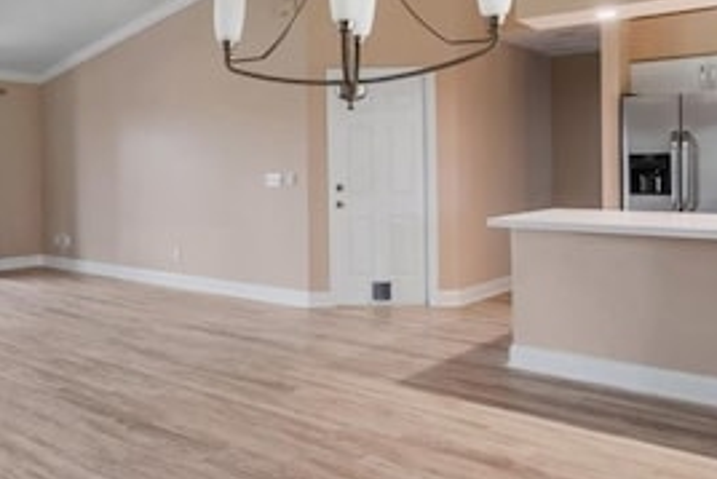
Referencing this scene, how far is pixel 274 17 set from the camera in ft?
20.6

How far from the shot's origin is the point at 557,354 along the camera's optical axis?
14.6 feet

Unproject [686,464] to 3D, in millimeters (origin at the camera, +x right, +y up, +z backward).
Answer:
(1214, -845, -3301)

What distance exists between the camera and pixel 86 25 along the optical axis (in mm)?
7109

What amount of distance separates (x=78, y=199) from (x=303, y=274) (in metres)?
3.45

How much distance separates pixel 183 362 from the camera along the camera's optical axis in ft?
14.8

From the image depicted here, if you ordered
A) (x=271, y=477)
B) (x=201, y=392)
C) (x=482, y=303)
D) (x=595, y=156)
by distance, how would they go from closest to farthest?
(x=271, y=477)
(x=201, y=392)
(x=482, y=303)
(x=595, y=156)

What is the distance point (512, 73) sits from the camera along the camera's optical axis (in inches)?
285

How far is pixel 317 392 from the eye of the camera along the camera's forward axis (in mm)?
4022

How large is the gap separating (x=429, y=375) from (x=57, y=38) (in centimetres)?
549

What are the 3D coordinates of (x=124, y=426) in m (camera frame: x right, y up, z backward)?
(-1.09, -0.86, -3.38)

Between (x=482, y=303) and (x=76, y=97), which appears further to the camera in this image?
(x=76, y=97)

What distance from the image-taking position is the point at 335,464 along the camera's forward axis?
3.10 m

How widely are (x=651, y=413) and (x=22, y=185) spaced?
723 centimetres

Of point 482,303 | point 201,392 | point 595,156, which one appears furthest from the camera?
point 595,156

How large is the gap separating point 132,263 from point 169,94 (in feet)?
6.11

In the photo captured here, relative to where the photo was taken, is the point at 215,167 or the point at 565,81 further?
the point at 565,81

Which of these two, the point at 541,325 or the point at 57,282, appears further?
the point at 57,282

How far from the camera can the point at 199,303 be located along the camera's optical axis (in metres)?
6.40

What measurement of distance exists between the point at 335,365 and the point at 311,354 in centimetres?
28

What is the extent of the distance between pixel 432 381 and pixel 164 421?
1.53 m

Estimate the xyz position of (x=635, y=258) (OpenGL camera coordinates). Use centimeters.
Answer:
(136, -7, -419)

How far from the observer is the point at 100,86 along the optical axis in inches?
305
